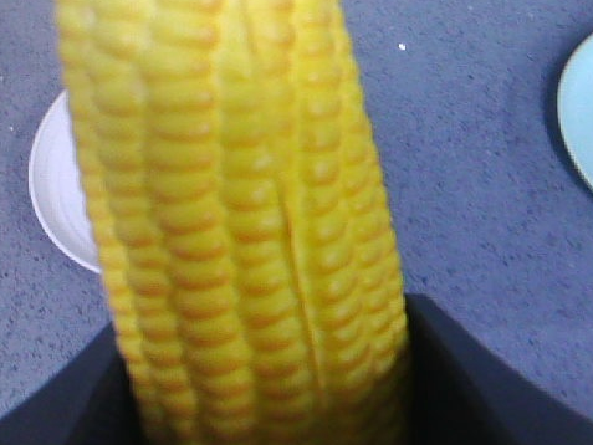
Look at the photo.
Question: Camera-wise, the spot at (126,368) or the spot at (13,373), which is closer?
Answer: the spot at (126,368)

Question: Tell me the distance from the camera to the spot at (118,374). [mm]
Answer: 90mm

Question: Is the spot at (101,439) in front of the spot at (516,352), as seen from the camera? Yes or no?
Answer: yes

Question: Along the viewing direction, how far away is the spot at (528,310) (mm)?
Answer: 400mm

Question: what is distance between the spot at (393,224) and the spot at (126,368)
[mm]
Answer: 344mm

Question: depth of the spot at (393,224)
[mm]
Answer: 424mm

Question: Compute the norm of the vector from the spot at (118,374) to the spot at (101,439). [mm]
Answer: 11mm

